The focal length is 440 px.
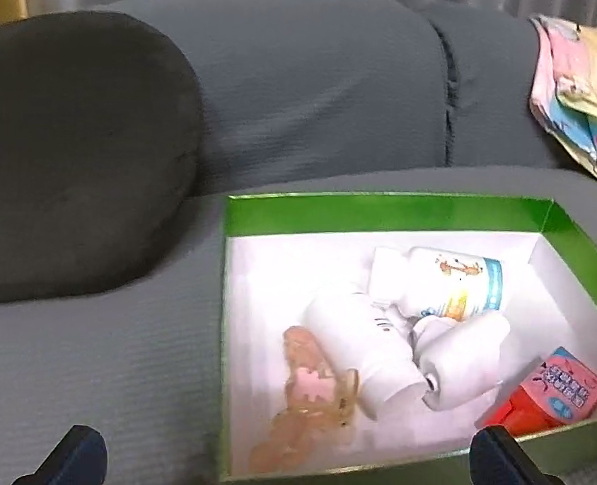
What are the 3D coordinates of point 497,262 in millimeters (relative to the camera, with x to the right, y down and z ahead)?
(138, 11, 281)

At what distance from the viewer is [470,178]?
51.7cm

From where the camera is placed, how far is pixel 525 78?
0.53m

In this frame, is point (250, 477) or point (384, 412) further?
point (384, 412)

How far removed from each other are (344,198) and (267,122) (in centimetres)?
22.4

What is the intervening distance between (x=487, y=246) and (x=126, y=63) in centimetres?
33.5

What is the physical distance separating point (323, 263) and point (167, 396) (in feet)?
0.49

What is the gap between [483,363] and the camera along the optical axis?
22.8 centimetres

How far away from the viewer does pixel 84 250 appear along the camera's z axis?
29.2cm

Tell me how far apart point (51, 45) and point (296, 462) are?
1.294 ft

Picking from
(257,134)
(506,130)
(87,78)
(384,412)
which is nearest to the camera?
(384,412)

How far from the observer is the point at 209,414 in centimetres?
24.0

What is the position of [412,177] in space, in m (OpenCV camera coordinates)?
(0.135, -0.079, 0.504)

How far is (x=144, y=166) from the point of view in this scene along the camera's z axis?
0.974ft

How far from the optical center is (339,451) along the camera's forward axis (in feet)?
0.67

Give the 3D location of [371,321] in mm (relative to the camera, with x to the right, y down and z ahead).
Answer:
(42, 45, 246)

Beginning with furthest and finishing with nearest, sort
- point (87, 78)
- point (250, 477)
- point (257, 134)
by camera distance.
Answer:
1. point (257, 134)
2. point (87, 78)
3. point (250, 477)

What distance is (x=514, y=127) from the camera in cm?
55.4

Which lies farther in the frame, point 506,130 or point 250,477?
point 506,130

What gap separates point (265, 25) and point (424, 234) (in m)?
0.32

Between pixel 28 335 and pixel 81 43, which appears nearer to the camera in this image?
pixel 28 335

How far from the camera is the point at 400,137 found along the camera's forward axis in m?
0.55

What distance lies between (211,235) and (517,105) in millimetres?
457
